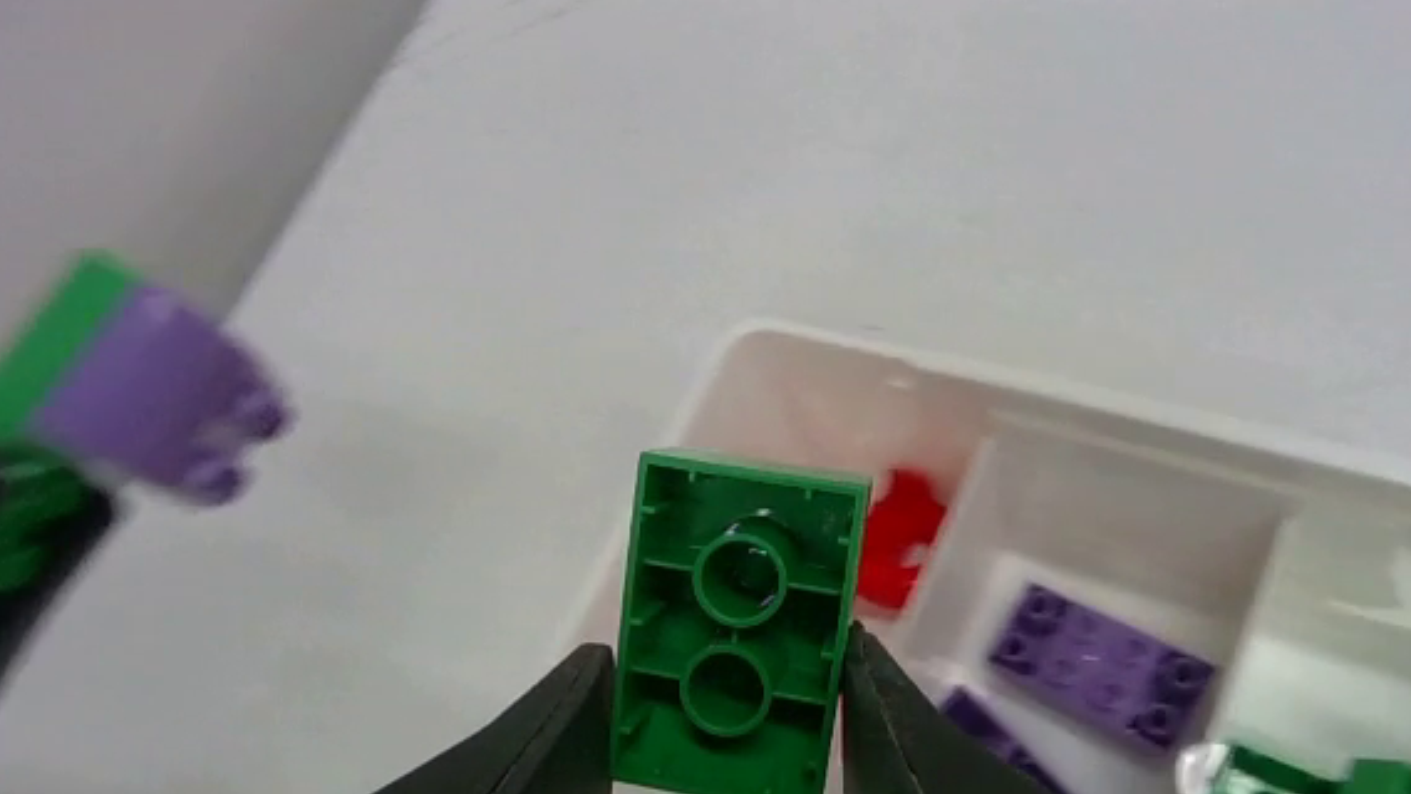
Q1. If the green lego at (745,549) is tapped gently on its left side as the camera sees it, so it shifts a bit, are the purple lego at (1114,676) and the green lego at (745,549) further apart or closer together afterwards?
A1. Closer together

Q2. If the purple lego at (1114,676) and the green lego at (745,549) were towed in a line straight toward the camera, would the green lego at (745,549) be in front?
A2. Yes

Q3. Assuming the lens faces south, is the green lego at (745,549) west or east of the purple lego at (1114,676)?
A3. East

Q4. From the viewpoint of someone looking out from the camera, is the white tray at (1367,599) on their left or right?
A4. Right

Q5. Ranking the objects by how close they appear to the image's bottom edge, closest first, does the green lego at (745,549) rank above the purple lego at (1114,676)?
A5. No

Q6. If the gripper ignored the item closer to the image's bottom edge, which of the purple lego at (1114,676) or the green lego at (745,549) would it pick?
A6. The green lego

